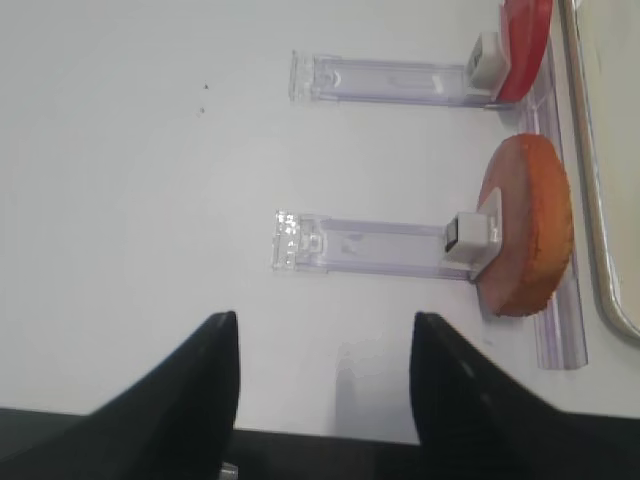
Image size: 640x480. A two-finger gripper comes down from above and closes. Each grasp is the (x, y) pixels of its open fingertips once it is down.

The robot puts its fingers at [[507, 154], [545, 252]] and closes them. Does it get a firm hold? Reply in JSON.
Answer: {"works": false, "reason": "too_narrow"}

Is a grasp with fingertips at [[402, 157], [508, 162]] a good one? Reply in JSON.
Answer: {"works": false, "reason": "finger_hits_object"}

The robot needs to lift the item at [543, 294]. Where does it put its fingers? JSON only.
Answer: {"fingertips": [[457, 195], [601, 255]]}

